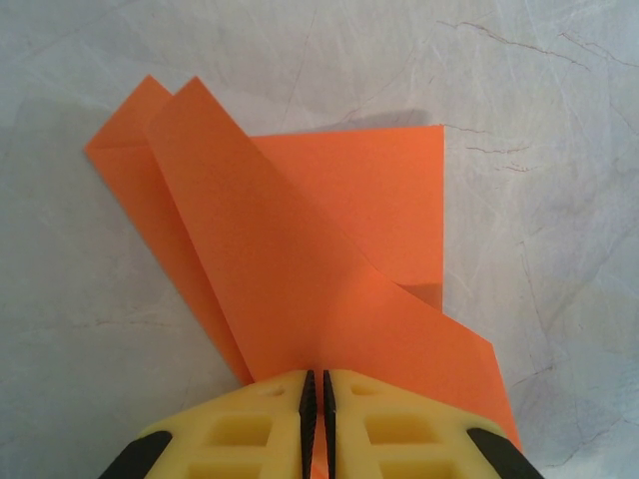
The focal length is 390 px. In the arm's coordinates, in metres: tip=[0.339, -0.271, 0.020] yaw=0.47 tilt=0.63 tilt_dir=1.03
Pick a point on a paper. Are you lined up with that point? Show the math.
Paper: at (278, 234)
Going straight down, the gripper lands at: (311, 384)
Gap right in the image ~ -0.012 m
Gap up in the image ~ 0.039 m
Image right, in the arm's axes = (cos(yaw), sin(yaw)) = (cos(0.47), sin(0.47)) = (0.892, 0.453)
Image up, in the arm's axes = (-sin(yaw), cos(yaw)) = (-0.453, 0.892)
Move = gap right * image right + gap up * image up = -0.012 * (0.892, 0.453) + 0.039 * (-0.453, 0.892) = (-0.028, 0.029) m
Target = tip + move = (0.339, -0.271) + (-0.028, 0.029) = (0.311, -0.242) m
Distance to move = sqrt((-0.028)**2 + 0.029**2) = 0.040 m
Lined up (within 0.02 m)? 0.040 >= 0.02, so no
